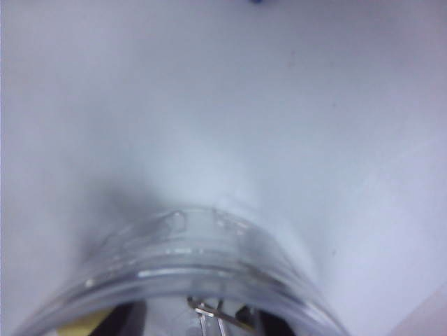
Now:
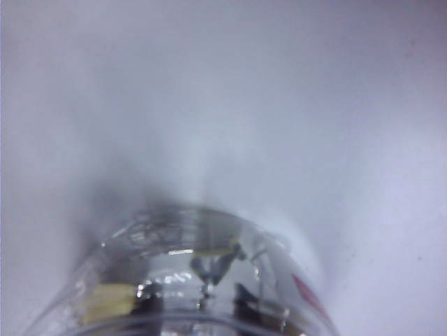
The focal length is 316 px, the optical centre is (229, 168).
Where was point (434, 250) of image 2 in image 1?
[353, 242]
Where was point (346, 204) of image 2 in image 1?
[258, 202]
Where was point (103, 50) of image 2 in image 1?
[14, 80]
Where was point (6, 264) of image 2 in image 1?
out of view
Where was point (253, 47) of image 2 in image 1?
[151, 65]
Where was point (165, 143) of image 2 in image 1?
[77, 158]
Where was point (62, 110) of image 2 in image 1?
out of view
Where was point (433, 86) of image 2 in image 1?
[321, 86]
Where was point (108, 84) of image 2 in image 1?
[20, 109]
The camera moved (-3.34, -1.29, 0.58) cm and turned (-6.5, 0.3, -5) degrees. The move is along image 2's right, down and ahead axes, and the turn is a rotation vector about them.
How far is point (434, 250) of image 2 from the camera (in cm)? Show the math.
Same point in image 1: (353, 242)
Lens distortion: small
With the camera's turn undone = (353, 242) rotated by (6.5, -0.3, 5) degrees = (343, 215)
Shift in x = 343 - 434 = -91 px
Pixels from centre = 343 - 229 = 114 px
Depth = (focal length * move right - pixels from centre * move ahead) / shift = (316 * (-3.34) - 114 * 0.58) / (-91) = (-1055.44 - 66.12) / (-91) = -1121.56 / (-91) = 12.3 cm
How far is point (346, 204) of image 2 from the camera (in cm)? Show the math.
Same point in image 1: (258, 202)
Lens distortion: small
With the camera's turn undone = (258, 202) rotated by (6.5, -0.3, 5) degrees = (255, 168)
Shift in x = 255 - 346 = -91 px
Pixels from centre = 255 - 229 = 26 px
Depth = (focal length * move right - pixels from centre * move ahead) / shift = (316 * (-3.34) - 26 * 0.58) / (-91) = (-1055.44 - 15.08) / (-91) = -1070.52 / (-91) = 11.8 cm
